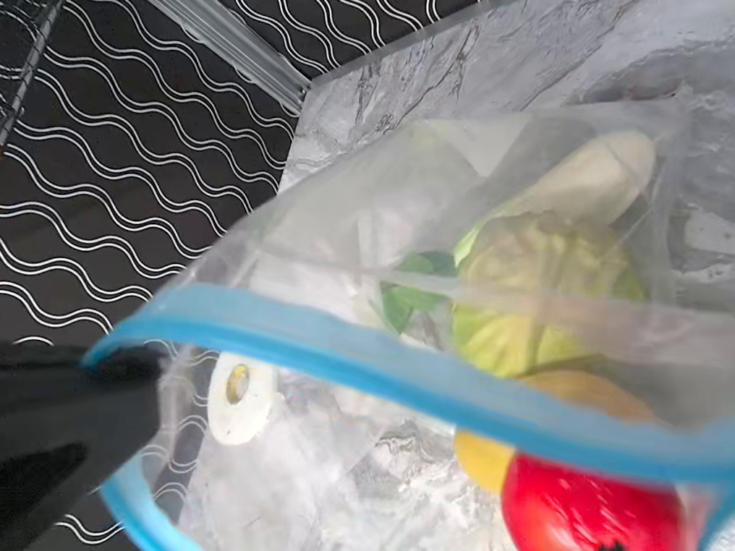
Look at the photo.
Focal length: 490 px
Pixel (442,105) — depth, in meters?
0.467

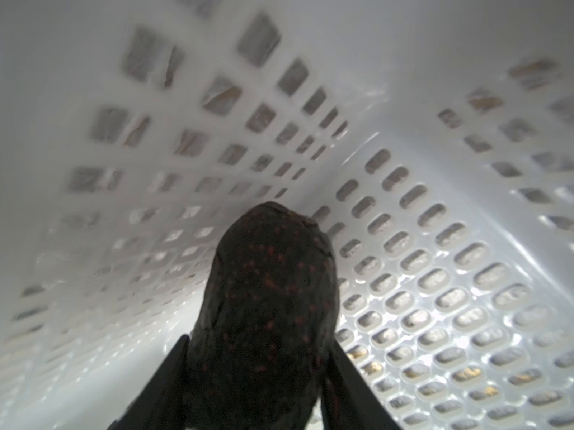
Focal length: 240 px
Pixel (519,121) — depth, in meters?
0.064

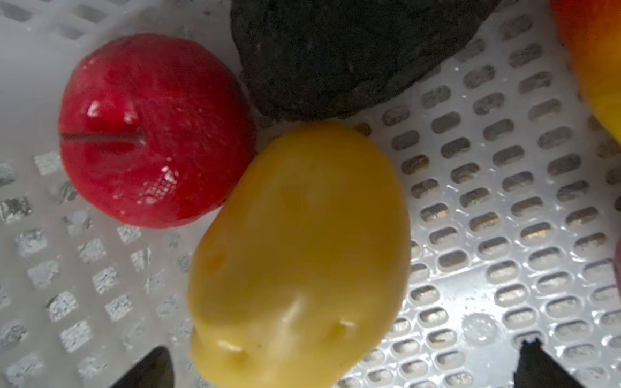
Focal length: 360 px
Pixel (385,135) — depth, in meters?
0.135

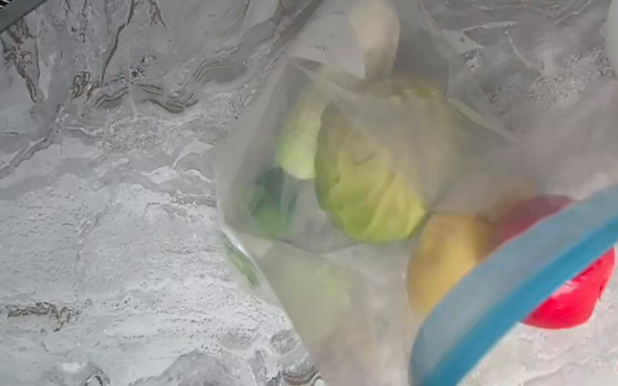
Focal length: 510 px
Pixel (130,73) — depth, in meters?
0.465

